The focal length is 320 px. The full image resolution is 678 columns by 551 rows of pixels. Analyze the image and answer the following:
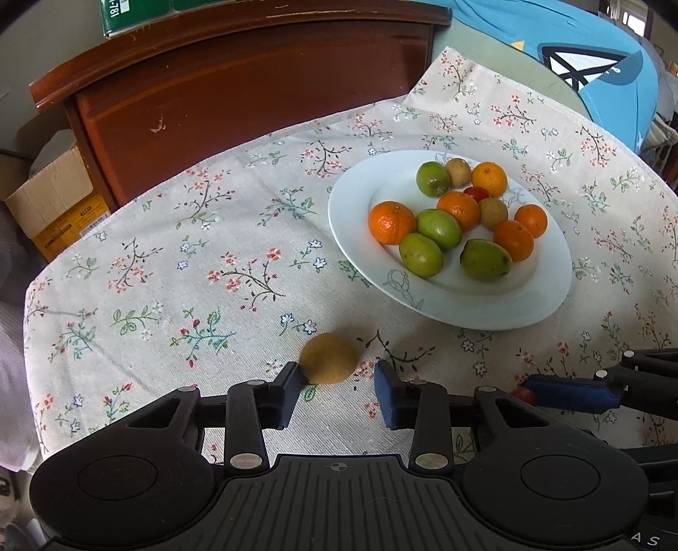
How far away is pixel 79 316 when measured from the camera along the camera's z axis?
184 millimetres

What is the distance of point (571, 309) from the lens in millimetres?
194

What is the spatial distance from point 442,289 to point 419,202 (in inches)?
3.69

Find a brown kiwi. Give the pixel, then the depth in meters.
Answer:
[329,358], 0.156 meters

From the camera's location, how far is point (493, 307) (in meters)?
0.183

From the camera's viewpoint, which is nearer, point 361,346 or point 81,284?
point 361,346

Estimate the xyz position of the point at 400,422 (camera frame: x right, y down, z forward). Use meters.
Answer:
(0.020, 0.044, 0.100)

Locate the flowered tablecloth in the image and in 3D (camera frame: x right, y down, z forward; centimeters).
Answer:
(178,271), at (-11.9, -1.5, 21.2)

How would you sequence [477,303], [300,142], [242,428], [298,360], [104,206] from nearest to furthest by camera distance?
1. [242,428]
2. [298,360]
3. [477,303]
4. [300,142]
5. [104,206]

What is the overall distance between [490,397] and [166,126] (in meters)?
0.303

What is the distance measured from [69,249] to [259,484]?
296mm

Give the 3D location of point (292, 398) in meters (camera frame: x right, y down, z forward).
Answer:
(-0.019, 0.042, 0.122)

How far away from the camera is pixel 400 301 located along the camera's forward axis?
17.8cm

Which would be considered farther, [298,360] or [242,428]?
[298,360]

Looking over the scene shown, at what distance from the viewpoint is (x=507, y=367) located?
169 mm

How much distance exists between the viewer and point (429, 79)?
1.138 ft

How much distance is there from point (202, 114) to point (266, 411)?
26.7 cm

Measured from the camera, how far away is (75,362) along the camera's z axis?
161 mm

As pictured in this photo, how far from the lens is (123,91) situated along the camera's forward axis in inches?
6.75
